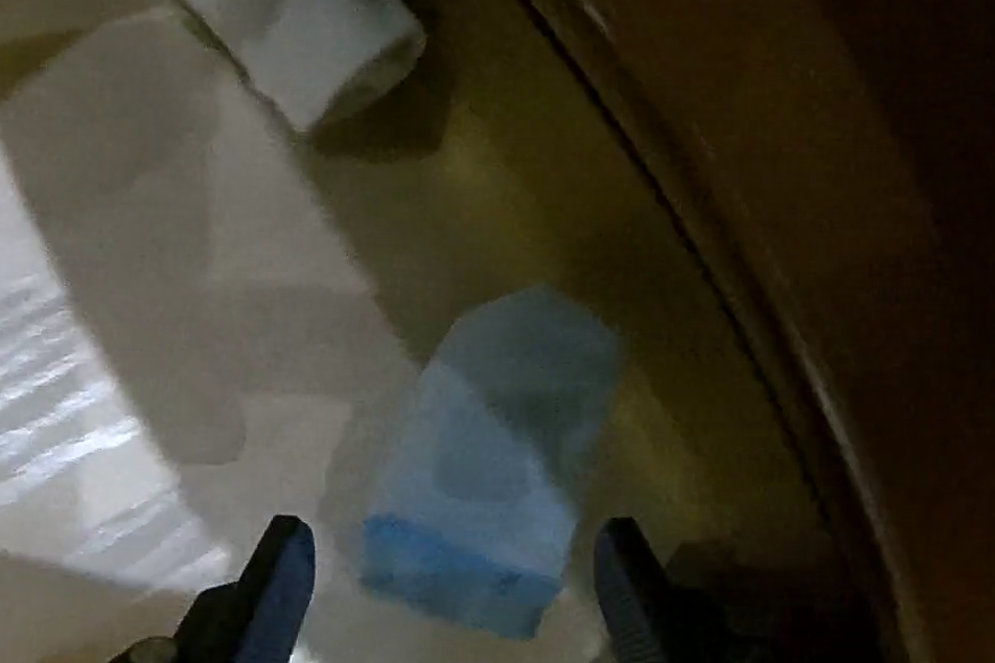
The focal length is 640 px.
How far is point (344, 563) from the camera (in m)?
0.176
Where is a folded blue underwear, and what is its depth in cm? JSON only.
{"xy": [487, 462], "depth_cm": 16.6}
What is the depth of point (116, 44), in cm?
17.6
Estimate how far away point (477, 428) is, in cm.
16.9
